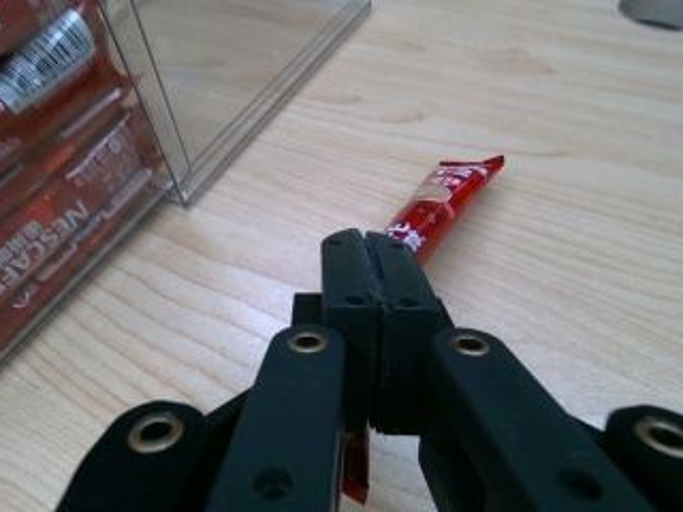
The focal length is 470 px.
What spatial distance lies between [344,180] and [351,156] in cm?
1.5

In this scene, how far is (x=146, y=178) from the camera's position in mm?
173

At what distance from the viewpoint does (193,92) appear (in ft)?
0.757

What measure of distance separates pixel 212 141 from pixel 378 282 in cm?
14.0

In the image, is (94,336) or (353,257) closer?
(353,257)

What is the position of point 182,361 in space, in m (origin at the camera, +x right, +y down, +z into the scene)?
(-0.051, 0.034, 0.147)

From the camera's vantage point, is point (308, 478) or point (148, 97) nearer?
point (308, 478)

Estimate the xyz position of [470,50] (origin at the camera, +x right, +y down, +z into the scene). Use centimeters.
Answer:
(7.1, -11.3, 25.6)

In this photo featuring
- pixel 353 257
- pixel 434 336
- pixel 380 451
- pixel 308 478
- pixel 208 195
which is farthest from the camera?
pixel 208 195

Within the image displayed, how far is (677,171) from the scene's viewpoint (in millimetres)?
195

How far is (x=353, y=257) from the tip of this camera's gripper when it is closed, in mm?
11

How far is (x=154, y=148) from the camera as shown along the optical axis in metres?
0.172

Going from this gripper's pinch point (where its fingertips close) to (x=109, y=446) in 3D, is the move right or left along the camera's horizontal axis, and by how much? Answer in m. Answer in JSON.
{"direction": "left", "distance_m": 0.032}

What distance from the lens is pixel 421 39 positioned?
26.4 cm

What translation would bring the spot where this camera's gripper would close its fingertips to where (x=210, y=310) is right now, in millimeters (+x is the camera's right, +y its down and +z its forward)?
(-50, 12, 46)

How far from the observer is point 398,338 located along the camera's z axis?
3.17 inches

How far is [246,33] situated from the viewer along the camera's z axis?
0.269m

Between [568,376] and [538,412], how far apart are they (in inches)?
3.73

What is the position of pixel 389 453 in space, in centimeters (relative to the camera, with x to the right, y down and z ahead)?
(1.3, 5.5, 12.9)

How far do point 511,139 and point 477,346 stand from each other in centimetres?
15.9

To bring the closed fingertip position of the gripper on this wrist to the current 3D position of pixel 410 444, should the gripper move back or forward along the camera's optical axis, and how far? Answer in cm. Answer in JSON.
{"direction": "forward", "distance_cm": 1.8}

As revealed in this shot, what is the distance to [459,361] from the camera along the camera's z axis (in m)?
0.070

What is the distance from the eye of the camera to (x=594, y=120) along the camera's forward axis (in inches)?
8.50

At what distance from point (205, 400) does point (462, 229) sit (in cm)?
10.9

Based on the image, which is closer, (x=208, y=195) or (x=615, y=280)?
(x=615, y=280)

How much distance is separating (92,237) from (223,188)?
0.056 metres

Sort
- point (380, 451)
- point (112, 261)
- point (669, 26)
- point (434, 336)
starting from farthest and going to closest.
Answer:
1. point (669, 26)
2. point (112, 261)
3. point (380, 451)
4. point (434, 336)
